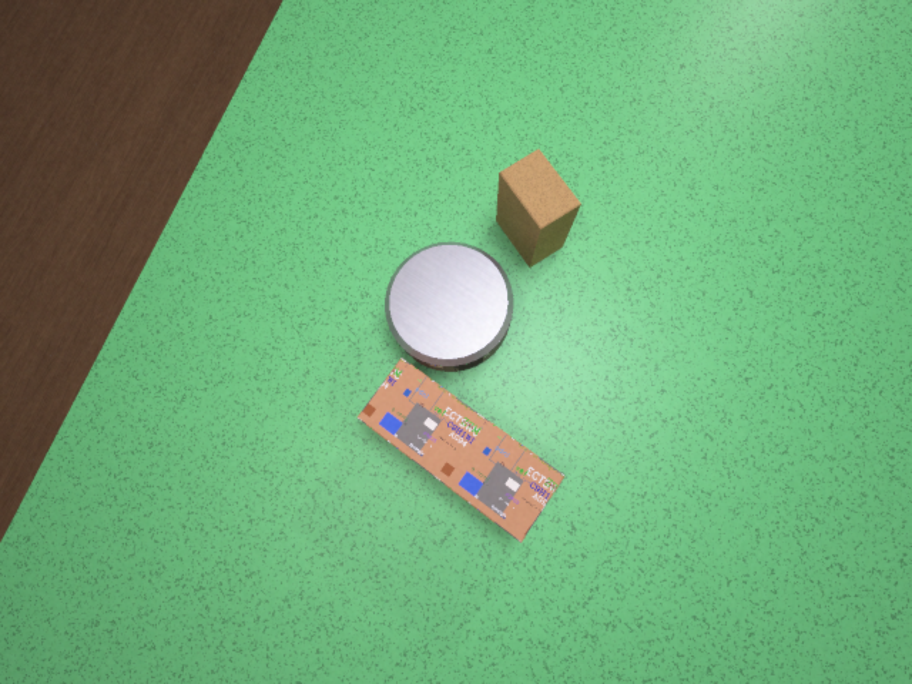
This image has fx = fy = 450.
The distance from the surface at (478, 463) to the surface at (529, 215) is 15.2 cm.
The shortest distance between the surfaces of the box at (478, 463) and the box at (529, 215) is 10.8 cm.
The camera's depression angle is 78 degrees.
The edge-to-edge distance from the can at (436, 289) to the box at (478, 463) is 0.5 cm.
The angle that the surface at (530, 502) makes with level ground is 0 degrees.
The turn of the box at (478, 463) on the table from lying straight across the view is 36 degrees.
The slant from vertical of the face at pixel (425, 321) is 90 degrees.
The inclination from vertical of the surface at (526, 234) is 0 degrees.
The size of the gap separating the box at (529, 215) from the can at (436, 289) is 2.4 cm.
